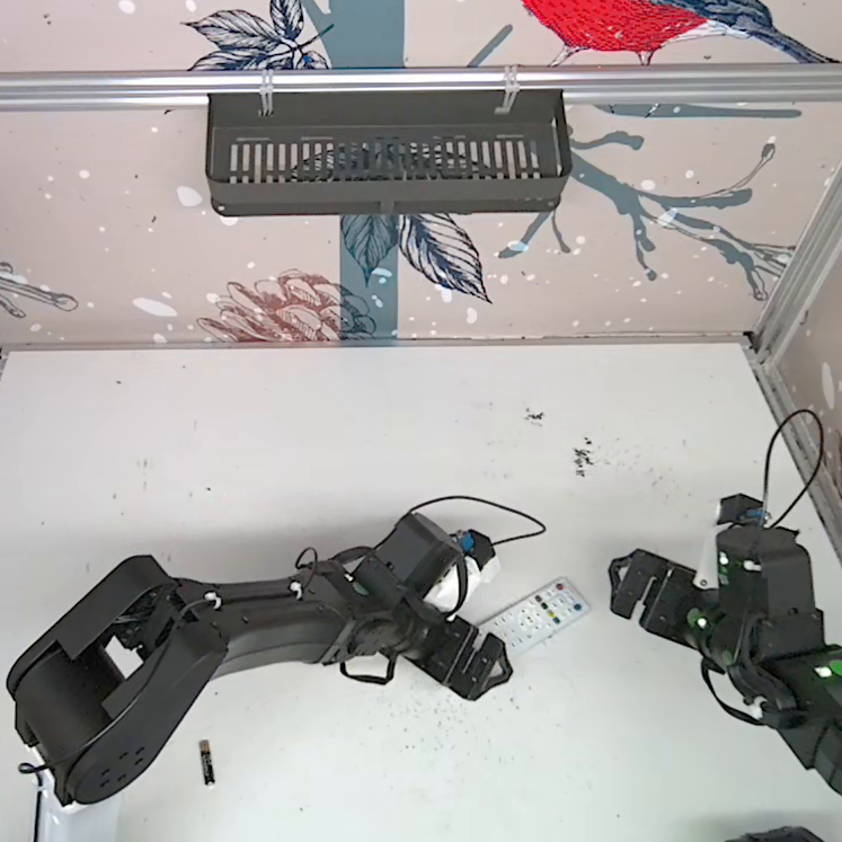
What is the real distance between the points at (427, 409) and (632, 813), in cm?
56.8
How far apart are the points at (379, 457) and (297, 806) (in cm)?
45.6
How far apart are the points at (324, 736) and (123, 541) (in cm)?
36.9
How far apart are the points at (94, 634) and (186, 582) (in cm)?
7.1
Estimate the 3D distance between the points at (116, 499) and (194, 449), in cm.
12.6
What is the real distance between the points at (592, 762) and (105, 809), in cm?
51.9
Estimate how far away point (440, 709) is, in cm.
88.4
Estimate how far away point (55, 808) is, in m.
0.535
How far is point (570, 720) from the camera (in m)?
0.883
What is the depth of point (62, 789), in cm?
49.3
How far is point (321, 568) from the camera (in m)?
0.700
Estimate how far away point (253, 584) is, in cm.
61.1
